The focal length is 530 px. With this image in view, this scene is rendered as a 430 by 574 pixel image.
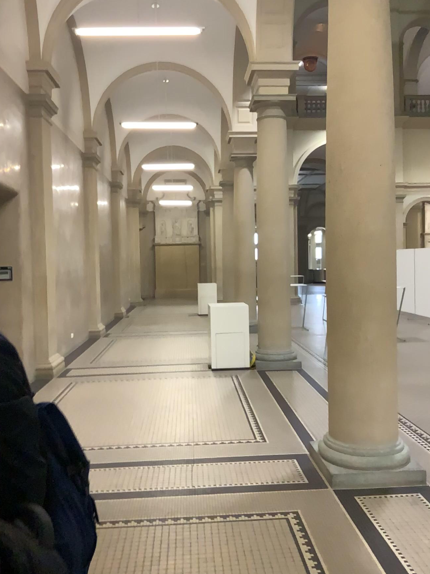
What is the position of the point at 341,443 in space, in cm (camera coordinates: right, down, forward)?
(98, 121, 412)

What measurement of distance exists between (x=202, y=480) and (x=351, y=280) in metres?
1.89

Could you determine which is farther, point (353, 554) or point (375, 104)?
point (375, 104)

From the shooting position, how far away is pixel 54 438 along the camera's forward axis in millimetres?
1349

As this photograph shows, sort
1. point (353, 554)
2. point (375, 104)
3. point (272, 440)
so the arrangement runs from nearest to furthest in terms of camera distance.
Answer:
point (353, 554) → point (375, 104) → point (272, 440)

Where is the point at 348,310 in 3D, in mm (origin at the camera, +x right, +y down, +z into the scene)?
(1030, 176, 4064)

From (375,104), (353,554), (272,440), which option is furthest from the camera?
(272,440)

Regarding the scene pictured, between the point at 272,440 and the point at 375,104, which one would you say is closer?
the point at 375,104

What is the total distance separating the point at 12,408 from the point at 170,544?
2.34 m

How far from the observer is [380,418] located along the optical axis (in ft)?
13.4

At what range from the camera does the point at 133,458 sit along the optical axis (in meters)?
4.52

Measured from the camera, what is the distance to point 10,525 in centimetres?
93

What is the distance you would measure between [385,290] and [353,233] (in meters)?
0.49

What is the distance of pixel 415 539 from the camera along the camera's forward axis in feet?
10.4

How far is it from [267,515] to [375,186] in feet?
8.03

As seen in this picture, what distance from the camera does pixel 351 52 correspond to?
3910mm

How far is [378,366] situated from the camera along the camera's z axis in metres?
4.02

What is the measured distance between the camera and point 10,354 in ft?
4.31

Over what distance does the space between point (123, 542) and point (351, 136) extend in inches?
125

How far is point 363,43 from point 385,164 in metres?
0.92

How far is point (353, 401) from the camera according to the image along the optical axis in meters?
4.08

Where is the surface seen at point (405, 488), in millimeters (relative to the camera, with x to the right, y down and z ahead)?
(1369, 1441, 3826)
